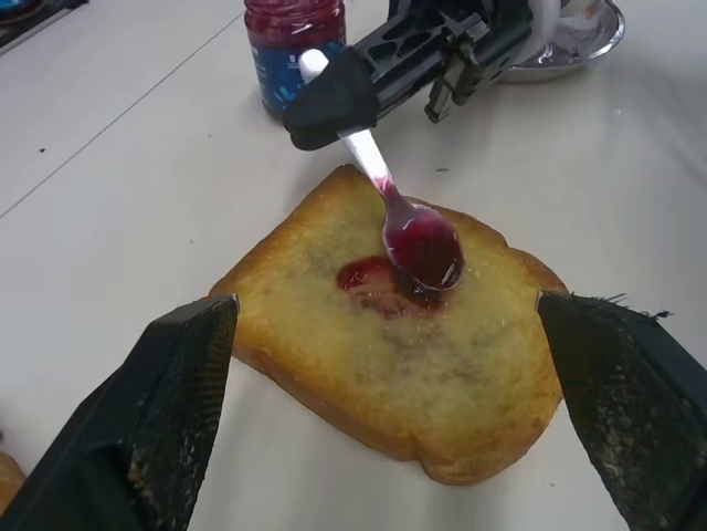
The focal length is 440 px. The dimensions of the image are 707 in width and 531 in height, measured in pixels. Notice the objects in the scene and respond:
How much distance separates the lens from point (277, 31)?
23.6 centimetres

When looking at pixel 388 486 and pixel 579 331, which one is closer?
pixel 579 331

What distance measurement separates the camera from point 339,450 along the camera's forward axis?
17.1 centimetres

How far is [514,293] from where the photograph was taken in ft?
0.56

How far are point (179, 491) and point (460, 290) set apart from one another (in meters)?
0.13

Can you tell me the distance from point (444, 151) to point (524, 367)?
0.16 m

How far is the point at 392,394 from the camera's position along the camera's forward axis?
152 mm

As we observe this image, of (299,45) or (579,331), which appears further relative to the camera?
(299,45)

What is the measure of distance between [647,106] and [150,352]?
344 millimetres

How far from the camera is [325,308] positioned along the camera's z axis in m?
0.17

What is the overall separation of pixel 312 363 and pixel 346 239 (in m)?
0.06

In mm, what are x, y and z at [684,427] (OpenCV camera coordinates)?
(45, 22, 59)

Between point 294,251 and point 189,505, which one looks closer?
point 189,505

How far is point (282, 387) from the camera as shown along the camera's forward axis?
0.594 ft

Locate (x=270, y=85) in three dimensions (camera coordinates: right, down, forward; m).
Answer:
(-0.051, -0.110, 0.262)

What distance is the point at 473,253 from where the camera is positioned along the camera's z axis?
0.599 feet

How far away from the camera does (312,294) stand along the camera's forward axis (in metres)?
0.18

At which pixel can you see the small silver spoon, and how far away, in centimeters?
[423, 247], 16.7 centimeters
